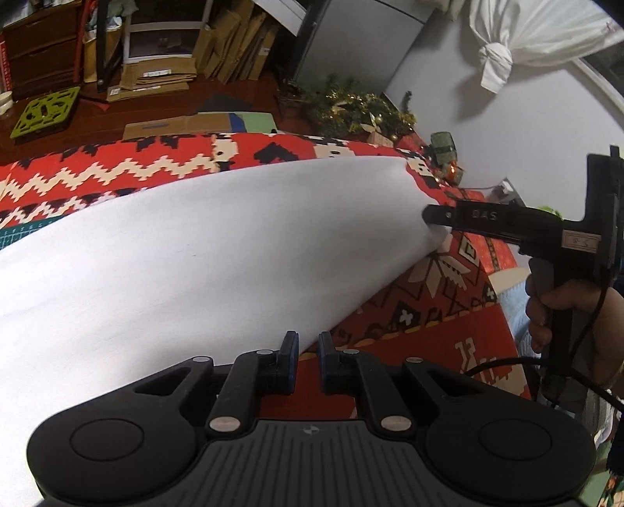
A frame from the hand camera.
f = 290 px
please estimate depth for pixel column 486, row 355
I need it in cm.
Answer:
Maybe 22.5 cm.
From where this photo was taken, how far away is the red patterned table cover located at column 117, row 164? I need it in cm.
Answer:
Maybe 19.0 cm.
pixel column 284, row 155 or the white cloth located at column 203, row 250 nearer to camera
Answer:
Should be the white cloth located at column 203, row 250.
